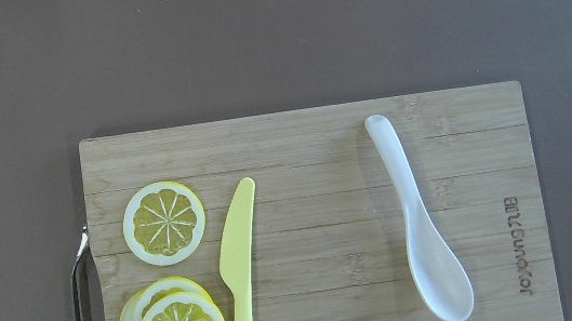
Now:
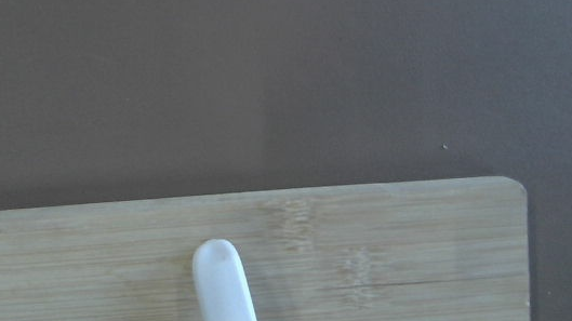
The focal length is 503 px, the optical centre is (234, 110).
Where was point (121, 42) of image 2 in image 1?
[313, 31]
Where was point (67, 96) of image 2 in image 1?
[288, 58]
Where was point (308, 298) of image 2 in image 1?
[421, 142]
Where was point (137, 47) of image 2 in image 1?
[321, 32]
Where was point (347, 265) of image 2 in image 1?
[438, 125]
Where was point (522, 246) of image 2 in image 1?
[522, 111]
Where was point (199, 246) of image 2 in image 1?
[366, 118]
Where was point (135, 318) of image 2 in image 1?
[337, 157]
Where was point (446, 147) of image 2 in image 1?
[477, 71]
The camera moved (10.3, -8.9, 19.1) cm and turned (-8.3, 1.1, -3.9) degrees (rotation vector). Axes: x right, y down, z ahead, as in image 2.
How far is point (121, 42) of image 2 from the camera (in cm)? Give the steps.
In image 1: (313, 31)
Lens distortion: small
Without the rotation = (313, 31) rotated by (8.3, -1.1, 3.9) degrees = (313, -40)
Disparity in x = 313 − 121 = 192 px
Pixels from centre = 313 − 234 = 79 px
Depth = (focal length × move right − pixels from centre × move ahead) / disparity = (503 × 10.3 − 79 × 19.1) / 192 = (5180.9 − 1508.9) / 192 = 3672 / 192 = 19.1 cm
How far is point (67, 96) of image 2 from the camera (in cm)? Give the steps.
In image 1: (288, 58)
Lens distortion: small
Without the rotation = (288, 58) rotated by (8.3, -1.1, 3.9) degrees = (286, -13)
Disparity in x = 286 − 67 = 219 px
Pixels from centre = 286 − 234 = 52 px
Depth = (focal length × move right − pixels from centre × move ahead) / disparity = (503 × 10.3 − 52 × 19.1) / 219 = (5180.9 − 993.2) / 219 = 4187.7 / 219 = 19.1 cm
